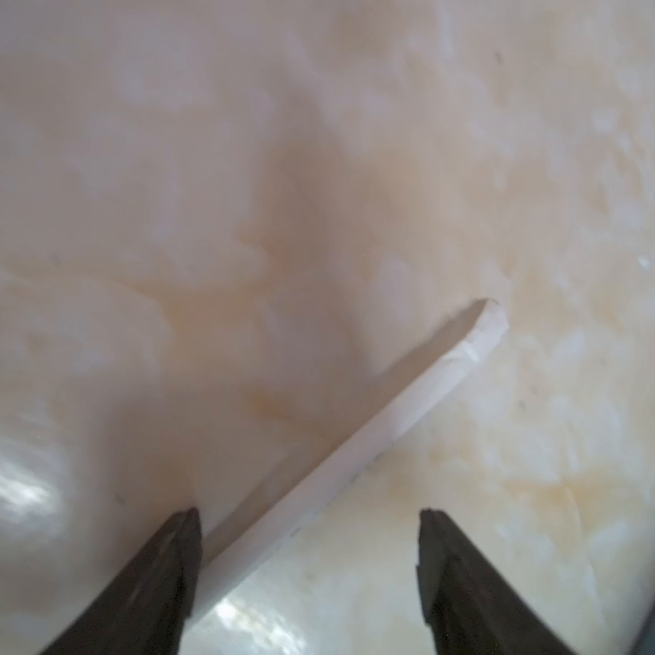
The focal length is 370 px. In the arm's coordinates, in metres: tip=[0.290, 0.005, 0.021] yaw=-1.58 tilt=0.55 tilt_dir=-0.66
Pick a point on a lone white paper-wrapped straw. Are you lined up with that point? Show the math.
Lone white paper-wrapped straw: pixel (371, 448)
Going straight down, the gripper lands at: (291, 512)
Error right in the picture ~ 0.025 m
Error up in the picture ~ 0.014 m
Picture right, in the arm's axes = (cos(yaw), sin(yaw)) = (cos(-1.58), sin(-1.58)) = (-0.009, -1.000)
Picture up, in the arm's axes = (-sin(yaw), cos(yaw)) = (1.000, -0.009)
Move = error right * picture right + error up * picture up = 0.025 * (-0.009, -1.000) + 0.014 * (1.000, -0.009) = (0.014, -0.025) m
Target = tip + move = (0.290, 0.005) + (0.014, -0.025) = (0.304, -0.020) m
Length of the move = sqrt(0.014**2 + (-0.025)**2) = 0.029 m
Lined up (within 0.02 m)? 0.029 >= 0.02, so no
